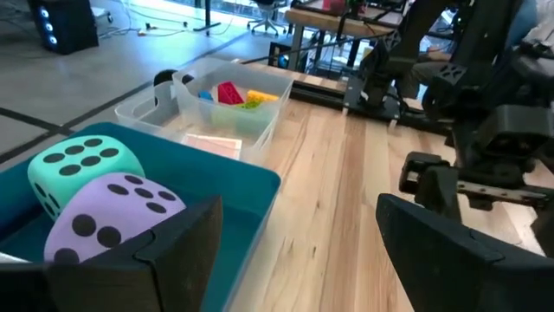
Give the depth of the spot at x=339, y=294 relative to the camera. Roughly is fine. 28 cm
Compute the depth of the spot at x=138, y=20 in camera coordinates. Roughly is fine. 409 cm
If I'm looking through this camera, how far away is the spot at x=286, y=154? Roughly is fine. 47 cm
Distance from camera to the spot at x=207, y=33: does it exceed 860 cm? No
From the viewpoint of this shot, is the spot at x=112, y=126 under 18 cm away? No
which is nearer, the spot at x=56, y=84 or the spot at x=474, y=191 The spot at x=474, y=191
